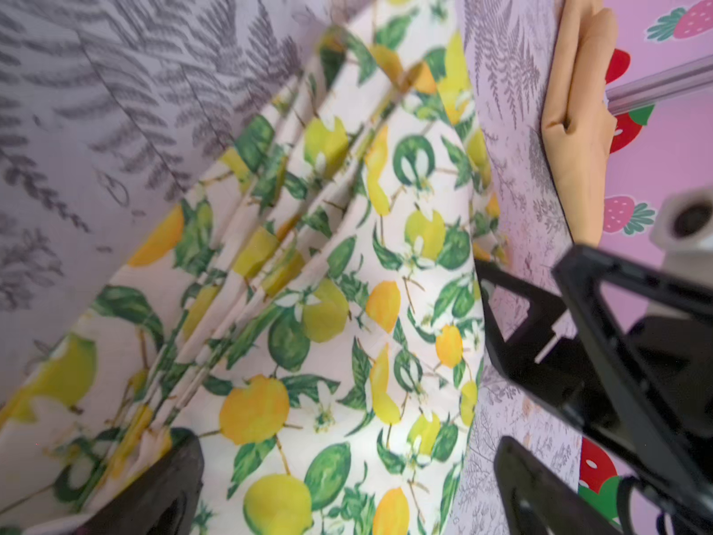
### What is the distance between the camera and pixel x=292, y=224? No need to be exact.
Roughly 110 mm.

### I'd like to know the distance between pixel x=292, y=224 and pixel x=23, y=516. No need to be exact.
Roughly 98 mm.

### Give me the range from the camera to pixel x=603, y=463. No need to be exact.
Roughly 504 mm.

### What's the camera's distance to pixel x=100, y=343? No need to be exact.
Roughly 78 mm.

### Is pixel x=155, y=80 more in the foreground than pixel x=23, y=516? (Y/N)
N.

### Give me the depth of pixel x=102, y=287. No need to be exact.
Roughly 83 mm.

